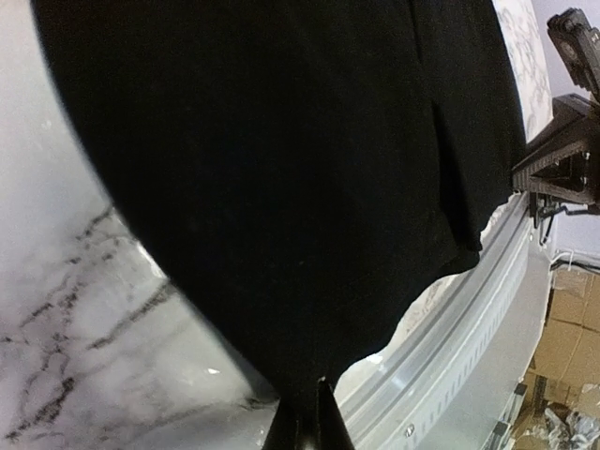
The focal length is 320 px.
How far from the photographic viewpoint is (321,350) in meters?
0.10

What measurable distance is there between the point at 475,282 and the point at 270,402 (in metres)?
0.17

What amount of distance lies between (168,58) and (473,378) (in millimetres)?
326

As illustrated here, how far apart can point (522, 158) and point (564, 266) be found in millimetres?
555

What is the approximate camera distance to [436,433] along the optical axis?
217 mm

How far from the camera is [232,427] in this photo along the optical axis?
8.9 centimetres

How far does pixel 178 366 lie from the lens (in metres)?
0.08

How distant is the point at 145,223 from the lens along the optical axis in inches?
2.63

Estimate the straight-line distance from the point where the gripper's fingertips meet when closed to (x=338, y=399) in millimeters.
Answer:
37

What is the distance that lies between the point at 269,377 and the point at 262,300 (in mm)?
28

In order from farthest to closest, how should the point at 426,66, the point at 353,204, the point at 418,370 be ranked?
the point at 418,370 → the point at 426,66 → the point at 353,204

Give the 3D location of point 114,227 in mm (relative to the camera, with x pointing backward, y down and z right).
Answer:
(-63, -1, -43)

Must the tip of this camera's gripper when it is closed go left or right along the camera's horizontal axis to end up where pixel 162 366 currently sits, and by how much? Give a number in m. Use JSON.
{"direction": "left", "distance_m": 0.039}

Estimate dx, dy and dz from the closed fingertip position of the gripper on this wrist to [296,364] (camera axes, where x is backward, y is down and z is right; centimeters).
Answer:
(-0.3, -1.0, -0.4)

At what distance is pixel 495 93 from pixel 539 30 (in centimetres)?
40.8

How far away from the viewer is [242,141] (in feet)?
0.25

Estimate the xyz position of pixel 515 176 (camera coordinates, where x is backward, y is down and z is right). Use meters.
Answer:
(-0.194, -0.040, 0.153)

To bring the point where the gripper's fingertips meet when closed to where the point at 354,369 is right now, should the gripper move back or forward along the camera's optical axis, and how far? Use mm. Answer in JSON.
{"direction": "forward", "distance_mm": 32}

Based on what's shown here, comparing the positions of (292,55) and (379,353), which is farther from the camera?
(379,353)

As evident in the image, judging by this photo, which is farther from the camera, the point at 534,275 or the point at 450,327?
the point at 534,275

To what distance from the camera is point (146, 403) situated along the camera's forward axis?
0.232 ft

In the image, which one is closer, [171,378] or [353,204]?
[171,378]

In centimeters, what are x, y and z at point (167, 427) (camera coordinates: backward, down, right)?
(-7.5, 5.7, -4.1)

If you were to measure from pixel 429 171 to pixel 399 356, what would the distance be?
0.09 meters

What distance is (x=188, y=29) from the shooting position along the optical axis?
63 mm

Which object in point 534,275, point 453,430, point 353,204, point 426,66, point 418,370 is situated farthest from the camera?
point 534,275

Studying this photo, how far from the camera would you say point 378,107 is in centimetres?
10.4
